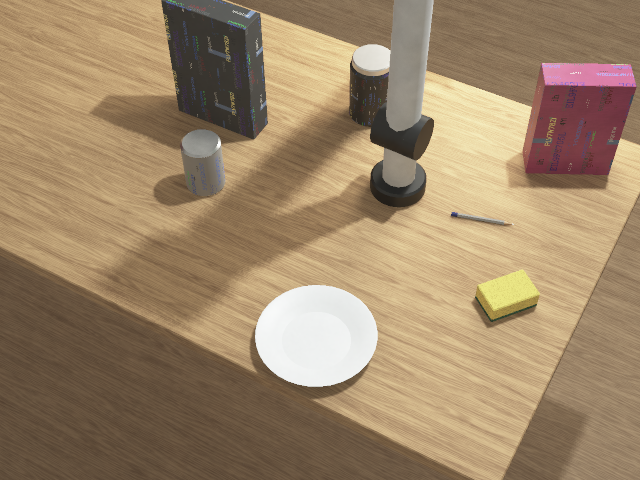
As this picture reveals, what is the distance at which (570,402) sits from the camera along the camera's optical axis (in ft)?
8.282

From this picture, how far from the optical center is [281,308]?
1632 mm

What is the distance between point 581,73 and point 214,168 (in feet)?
2.218

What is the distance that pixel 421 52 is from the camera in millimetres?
1551

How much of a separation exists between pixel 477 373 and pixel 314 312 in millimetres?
290

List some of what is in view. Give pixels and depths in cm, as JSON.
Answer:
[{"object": "jar", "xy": [368, 82], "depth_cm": 184.0}, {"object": "box", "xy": [577, 118], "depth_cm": 173.5}]

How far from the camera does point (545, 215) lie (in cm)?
178.0

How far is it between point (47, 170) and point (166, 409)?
883 mm

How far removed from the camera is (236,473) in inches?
94.61

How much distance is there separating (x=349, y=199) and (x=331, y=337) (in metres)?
0.315

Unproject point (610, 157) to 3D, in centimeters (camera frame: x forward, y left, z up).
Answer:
(180.7, -54.4, 15.4)

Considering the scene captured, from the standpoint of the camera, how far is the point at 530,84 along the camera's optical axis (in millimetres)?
3326

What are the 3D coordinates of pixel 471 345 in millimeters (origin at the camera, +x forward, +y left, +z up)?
(1598, -251, -175)

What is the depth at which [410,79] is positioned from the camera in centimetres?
158.6

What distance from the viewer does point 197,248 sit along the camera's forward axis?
1.736 meters

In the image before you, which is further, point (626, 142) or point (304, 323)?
point (626, 142)

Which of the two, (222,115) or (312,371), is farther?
(222,115)

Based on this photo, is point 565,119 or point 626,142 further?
point 626,142
